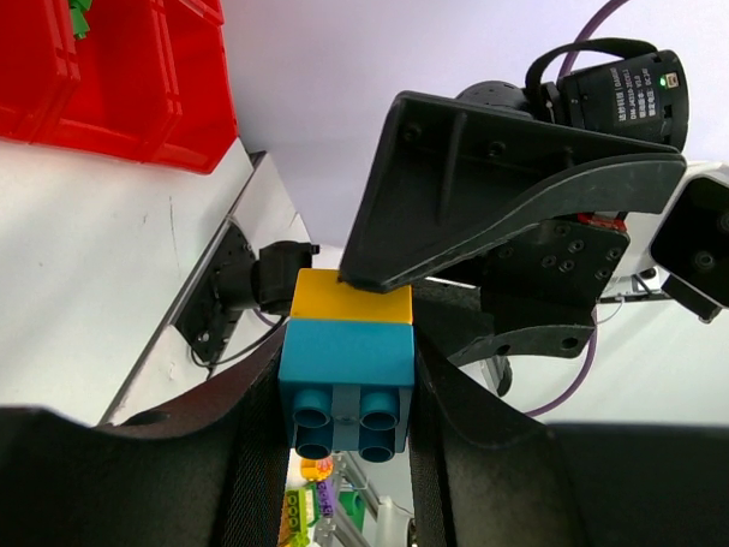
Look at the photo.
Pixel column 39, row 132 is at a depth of 37.0 cm.
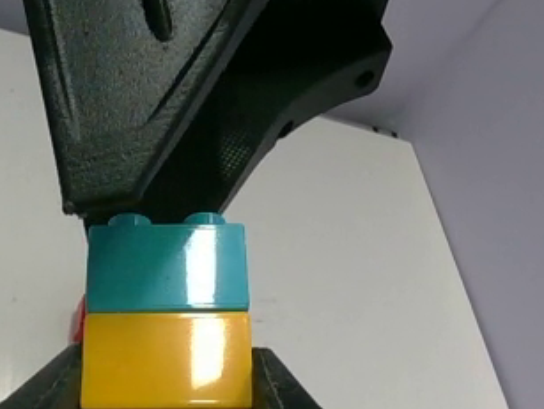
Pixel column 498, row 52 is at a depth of 81.4 cm.
